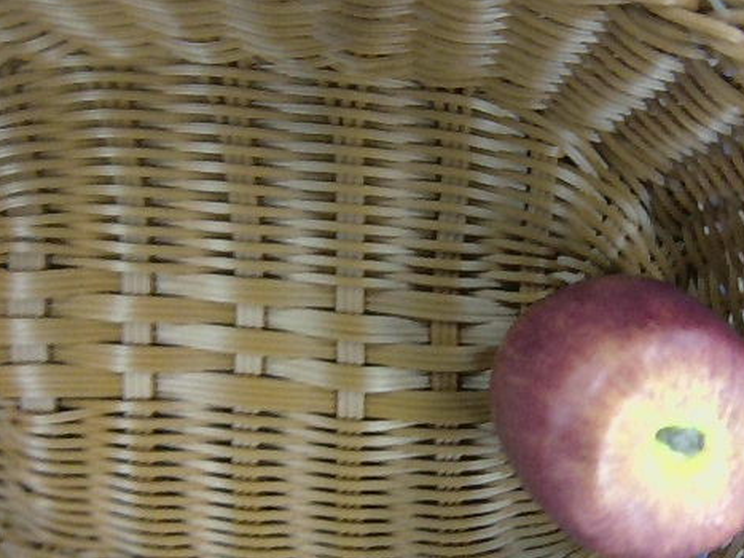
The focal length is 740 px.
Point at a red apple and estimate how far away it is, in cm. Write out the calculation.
Location: (644, 423)
Edges: (533, 305), (741, 529)
Span in the image = √((741 - 533)² + (529 - 305)²) = 306 px
Actual span ≈ 8.0 cm
Distance = focal length · actual span / span in the image = 740 · 8.0 / 306 = 19.3 cm
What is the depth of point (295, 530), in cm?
24.9
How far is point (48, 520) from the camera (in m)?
0.24
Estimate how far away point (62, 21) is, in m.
0.20
